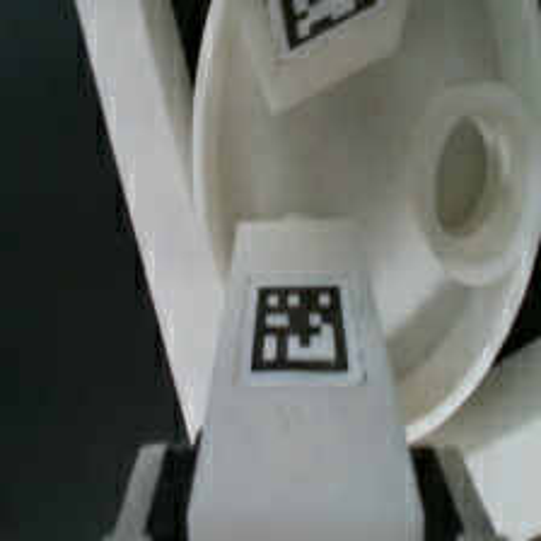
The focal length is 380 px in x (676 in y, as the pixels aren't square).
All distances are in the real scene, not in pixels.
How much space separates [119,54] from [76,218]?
60 millimetres

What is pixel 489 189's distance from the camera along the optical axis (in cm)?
12.5

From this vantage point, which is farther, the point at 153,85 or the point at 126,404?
the point at 126,404

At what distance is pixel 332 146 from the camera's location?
5.33 inches

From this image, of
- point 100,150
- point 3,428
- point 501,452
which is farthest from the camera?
point 3,428

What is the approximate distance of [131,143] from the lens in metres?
0.127

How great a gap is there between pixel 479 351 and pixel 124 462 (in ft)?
0.481

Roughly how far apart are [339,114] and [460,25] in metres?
0.040

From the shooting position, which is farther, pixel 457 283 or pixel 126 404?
pixel 126 404

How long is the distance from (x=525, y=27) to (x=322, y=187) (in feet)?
0.212

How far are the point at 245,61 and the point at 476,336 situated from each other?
8.9 centimetres

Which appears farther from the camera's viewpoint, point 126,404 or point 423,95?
point 126,404

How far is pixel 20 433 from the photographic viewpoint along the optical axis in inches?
7.13

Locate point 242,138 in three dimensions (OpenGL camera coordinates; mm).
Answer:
(-11, 25, -130)

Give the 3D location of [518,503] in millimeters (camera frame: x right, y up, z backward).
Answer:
(76, -42, -119)

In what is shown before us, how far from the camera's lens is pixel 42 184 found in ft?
0.545

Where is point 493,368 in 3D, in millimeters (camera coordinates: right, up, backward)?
(76, -20, -132)

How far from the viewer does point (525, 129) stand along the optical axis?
106mm

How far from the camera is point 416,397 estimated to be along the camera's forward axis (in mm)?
127

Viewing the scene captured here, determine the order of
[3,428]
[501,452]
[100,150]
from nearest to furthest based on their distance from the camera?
[501,452] < [100,150] < [3,428]

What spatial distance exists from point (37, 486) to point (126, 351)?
0.064m

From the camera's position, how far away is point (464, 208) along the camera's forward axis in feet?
0.426

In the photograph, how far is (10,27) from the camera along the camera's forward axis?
161 mm
